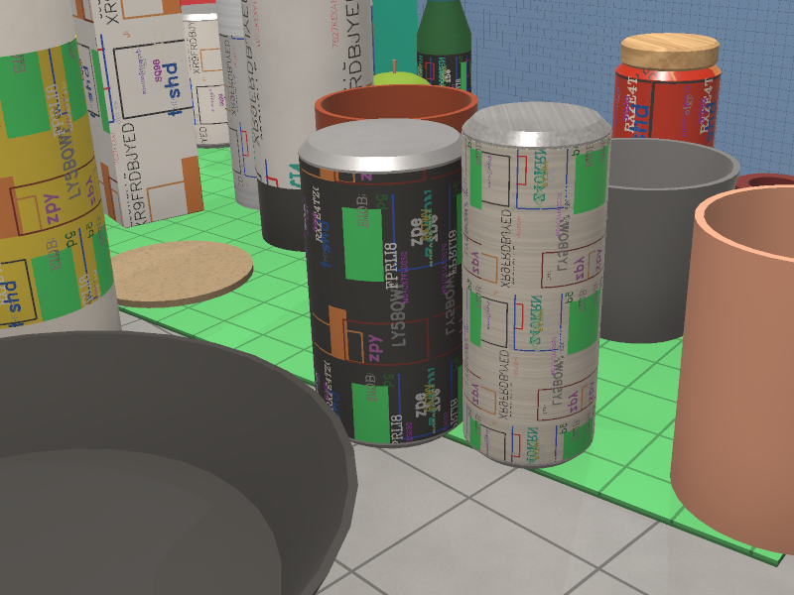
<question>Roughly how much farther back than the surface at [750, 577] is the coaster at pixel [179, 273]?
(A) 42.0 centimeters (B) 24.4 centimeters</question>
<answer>B</answer>
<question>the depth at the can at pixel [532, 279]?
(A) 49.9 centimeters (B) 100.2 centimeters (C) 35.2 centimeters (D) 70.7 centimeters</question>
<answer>C</answer>
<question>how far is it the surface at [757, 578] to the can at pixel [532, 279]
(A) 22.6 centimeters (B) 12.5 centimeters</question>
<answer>B</answer>
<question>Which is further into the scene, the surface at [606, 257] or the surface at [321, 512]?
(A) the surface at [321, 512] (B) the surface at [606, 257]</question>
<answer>B</answer>
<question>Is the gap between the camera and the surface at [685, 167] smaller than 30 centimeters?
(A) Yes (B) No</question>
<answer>B</answer>
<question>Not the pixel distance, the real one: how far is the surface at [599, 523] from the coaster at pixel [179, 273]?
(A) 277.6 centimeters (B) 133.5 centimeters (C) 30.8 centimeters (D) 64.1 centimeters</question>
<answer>C</answer>
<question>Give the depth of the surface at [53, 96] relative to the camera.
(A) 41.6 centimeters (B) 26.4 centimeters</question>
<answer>A</answer>
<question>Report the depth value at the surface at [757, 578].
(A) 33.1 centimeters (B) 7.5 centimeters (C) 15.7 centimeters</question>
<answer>A</answer>
